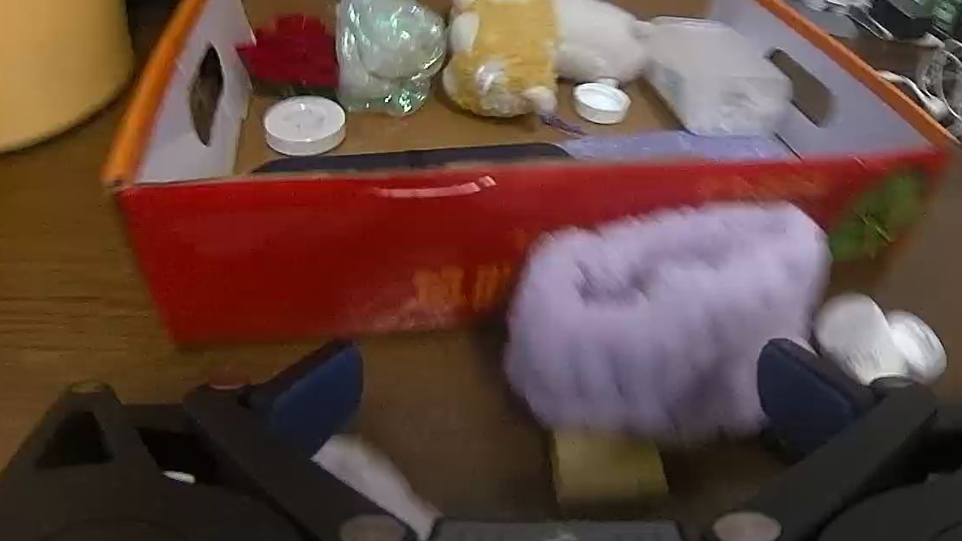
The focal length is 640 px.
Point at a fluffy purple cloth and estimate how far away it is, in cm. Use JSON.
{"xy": [641, 325], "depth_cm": 16.5}
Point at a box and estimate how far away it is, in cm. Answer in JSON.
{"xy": [240, 252], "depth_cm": 16.7}
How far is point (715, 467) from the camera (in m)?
0.190
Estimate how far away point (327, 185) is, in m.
0.163
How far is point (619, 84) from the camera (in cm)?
37.8
